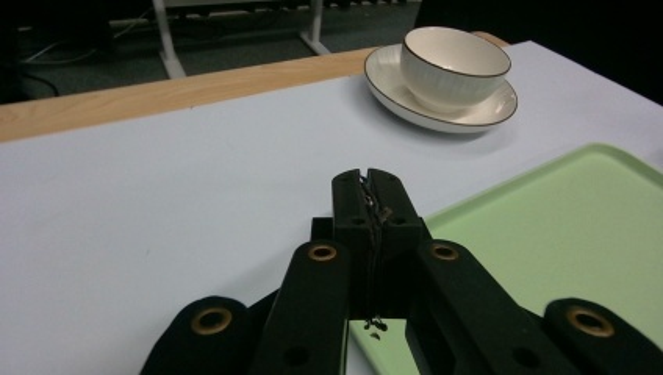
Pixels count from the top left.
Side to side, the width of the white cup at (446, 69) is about 11.1 cm.
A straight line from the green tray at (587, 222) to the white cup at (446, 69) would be 19.0 cm long.
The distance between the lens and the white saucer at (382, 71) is 42.9 cm.
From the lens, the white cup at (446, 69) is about 32.4 cm away.
